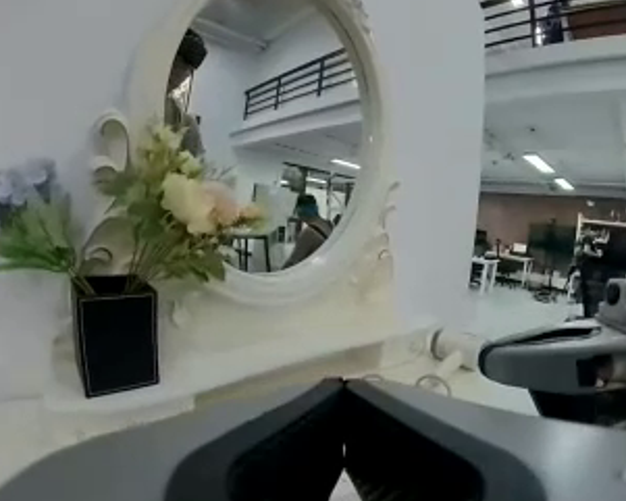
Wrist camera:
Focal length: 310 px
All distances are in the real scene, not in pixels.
point-to-point distance the spot at pixel column 408, row 67–the spot at pixel column 396, row 265 ... 53.9 cm.
farther from camera (the spot at pixel column 408, row 67 vs the spot at pixel column 269, row 194) ... The spot at pixel column 408, row 67.
distance camera to the spot at pixel column 92, row 265 ... 36.6 cm.
distance from the spot at pixel column 279, row 273 to the spot at pixel column 292, row 40 ... 47.1 cm.
